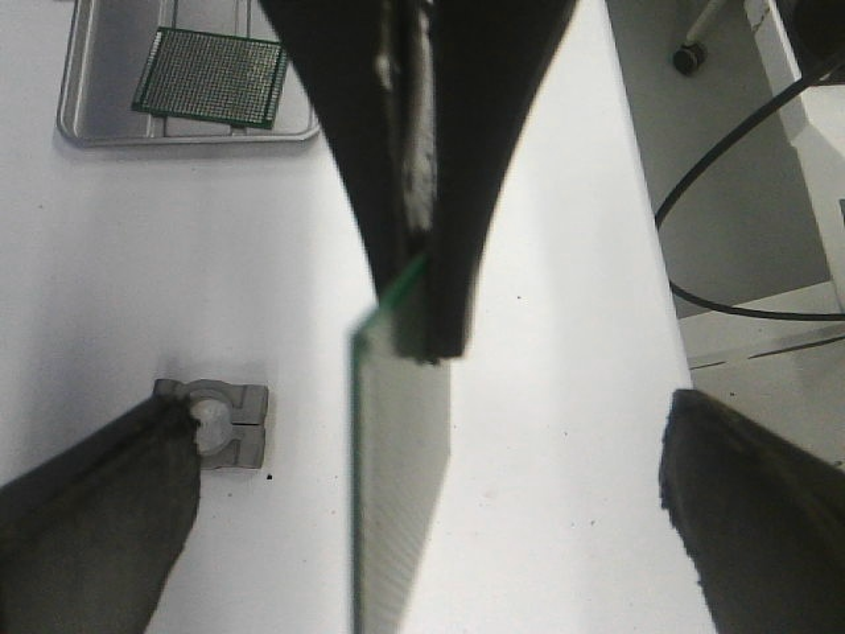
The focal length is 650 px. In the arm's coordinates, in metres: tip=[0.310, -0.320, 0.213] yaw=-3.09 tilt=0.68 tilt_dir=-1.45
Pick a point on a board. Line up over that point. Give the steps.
Board: at (395, 489)
Where the gripper would land: (420, 475)
Error right in the image ≈ -0.003 m
Error up in the image ≈ -0.003 m
Image right, in the arm's axes = (cos(yaw), sin(yaw)) = (cos(-3.09), sin(-3.09)) = (-0.999, -0.052)
Image up, in the arm's axes = (-sin(yaw), cos(yaw)) = (0.052, -0.999)
Move = error right × image right + error up × image up = -0.003 × (-0.999, -0.052) + (-0.003) × (0.052, -0.999) = (0.003, 0.003) m
Goal = tip + move = (0.310, -0.320) + (0.003, 0.003) = (0.313, -0.317) m
Length of the move = √(0.003² + 0.003²) = 0.004 m
Lined up to begin with (within 0.02 m)? 0.004 < 0.02, so yes
